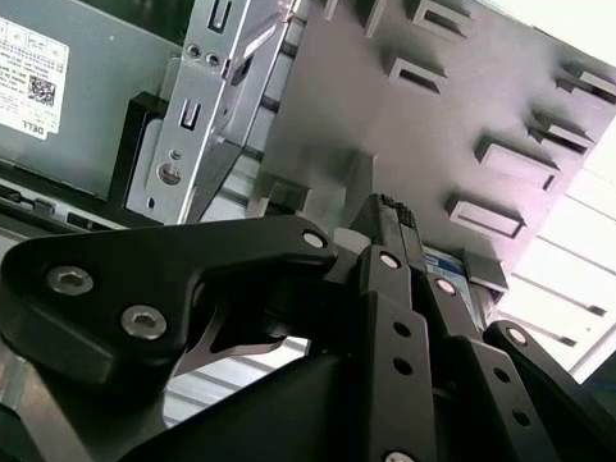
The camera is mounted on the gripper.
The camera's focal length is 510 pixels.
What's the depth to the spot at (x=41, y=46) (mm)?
Around 203mm

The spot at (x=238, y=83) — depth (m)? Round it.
Around 0.32m

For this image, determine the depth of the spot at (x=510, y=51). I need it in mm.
Around 323mm

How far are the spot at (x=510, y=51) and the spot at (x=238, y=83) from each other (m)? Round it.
Around 0.17m

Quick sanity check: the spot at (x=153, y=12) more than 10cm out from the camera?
Yes

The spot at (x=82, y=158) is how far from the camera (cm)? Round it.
Around 22cm

